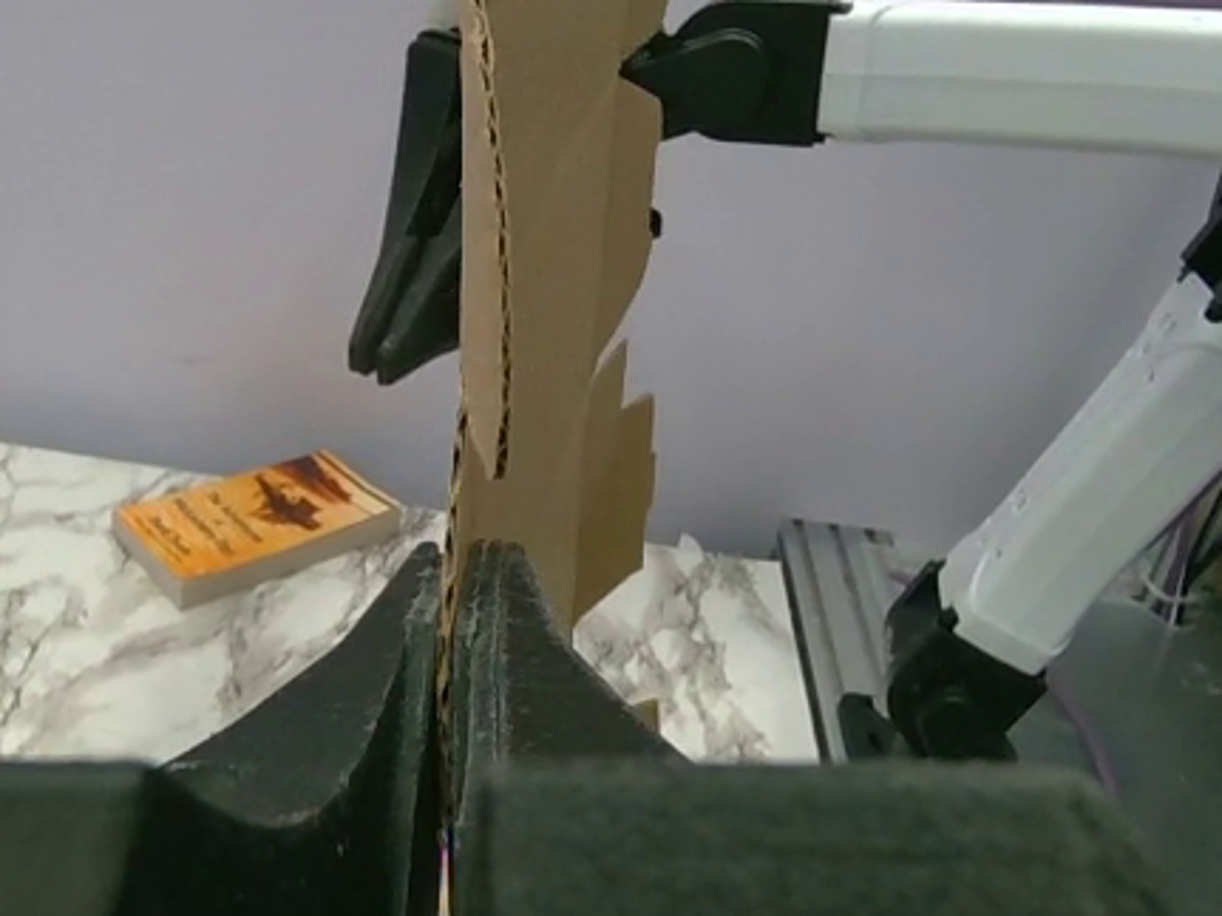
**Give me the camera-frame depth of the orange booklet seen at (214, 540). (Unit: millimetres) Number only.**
760

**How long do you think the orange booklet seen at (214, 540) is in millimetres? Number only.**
179

